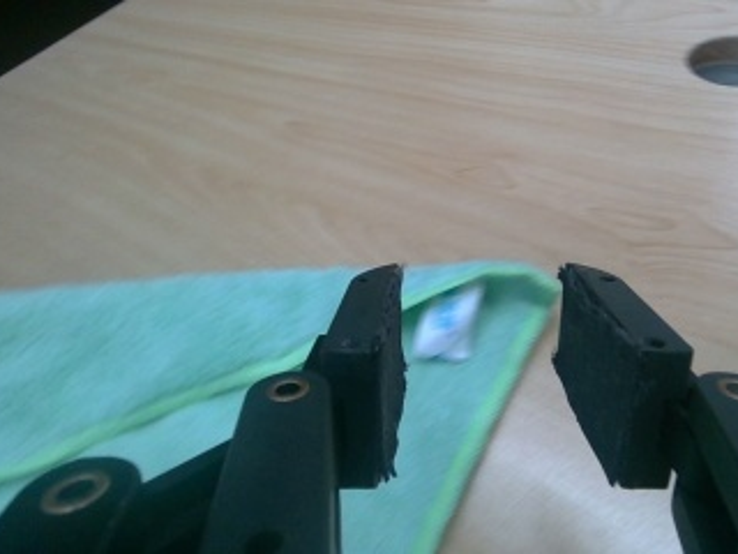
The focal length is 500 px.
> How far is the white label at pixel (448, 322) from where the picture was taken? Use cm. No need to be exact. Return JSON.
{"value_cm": 20}
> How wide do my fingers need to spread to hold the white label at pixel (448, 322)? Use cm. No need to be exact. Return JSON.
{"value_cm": 2}
